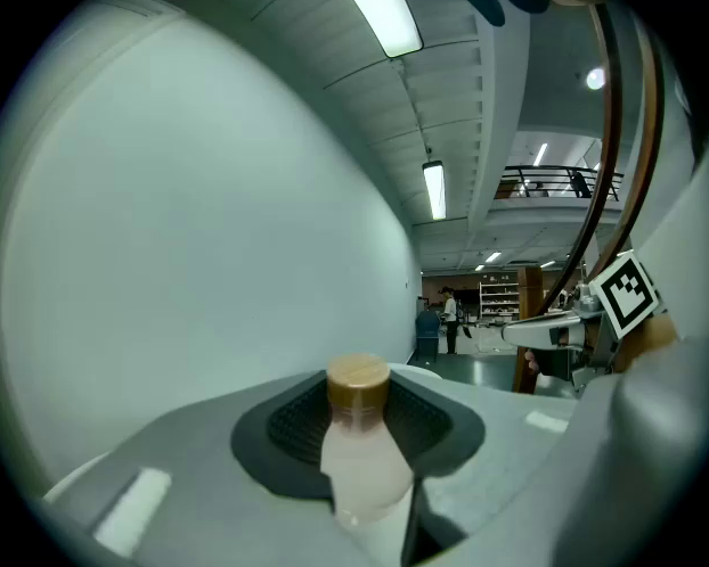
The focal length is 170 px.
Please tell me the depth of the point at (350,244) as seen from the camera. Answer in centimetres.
It's roughly 106.3cm from the lens.
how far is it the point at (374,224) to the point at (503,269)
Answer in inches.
About 232.9in.
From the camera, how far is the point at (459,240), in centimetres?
Approximately 365.5cm.
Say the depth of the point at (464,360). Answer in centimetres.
The depth is 230.4cm.
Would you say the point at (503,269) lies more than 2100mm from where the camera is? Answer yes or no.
yes
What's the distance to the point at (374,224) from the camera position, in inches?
Roughly 57.0in from the viewpoint.
